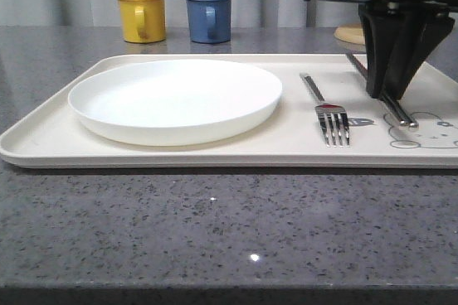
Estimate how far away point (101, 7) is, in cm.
76.0
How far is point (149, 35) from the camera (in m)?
0.629
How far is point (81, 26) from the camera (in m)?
0.837
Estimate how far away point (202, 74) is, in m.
0.446
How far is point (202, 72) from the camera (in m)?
0.446
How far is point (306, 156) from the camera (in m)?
0.260
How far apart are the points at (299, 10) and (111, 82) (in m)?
0.456
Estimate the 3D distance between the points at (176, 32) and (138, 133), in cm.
53.4
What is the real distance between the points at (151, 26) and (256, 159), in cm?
43.8
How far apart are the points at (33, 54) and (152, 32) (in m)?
0.314
